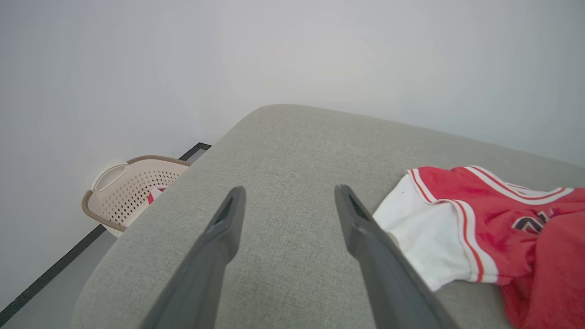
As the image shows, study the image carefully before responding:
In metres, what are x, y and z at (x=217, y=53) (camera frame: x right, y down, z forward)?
(-0.219, -0.315, 0.662)

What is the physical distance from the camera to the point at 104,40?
20.33 inches

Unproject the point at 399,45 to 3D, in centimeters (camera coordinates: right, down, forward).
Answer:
(24.9, -26.3, 51.0)

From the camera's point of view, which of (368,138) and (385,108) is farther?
(385,108)

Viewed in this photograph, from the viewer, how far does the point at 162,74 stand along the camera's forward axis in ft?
2.27

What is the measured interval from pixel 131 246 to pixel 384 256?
0.870 feet

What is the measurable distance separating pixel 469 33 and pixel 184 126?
34.79 inches

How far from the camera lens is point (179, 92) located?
0.77 metres

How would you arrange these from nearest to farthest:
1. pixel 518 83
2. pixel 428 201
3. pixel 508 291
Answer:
pixel 508 291 → pixel 428 201 → pixel 518 83

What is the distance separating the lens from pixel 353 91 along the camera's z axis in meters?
0.60

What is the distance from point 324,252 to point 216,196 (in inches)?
5.86

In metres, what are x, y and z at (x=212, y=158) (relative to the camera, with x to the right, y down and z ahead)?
(-0.124, -0.001, 0.354)

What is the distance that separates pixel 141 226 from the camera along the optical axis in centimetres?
25.4

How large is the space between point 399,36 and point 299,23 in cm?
23.8

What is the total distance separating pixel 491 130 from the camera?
1.812 ft

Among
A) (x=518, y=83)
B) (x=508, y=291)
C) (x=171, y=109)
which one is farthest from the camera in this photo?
(x=171, y=109)

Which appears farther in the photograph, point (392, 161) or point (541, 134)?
point (541, 134)

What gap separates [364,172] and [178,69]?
2.348 feet

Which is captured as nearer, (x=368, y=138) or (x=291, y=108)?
(x=368, y=138)

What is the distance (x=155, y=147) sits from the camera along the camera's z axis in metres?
0.75

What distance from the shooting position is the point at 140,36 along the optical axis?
1.965 feet

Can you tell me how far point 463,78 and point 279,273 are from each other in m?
0.59

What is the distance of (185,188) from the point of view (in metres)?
0.30
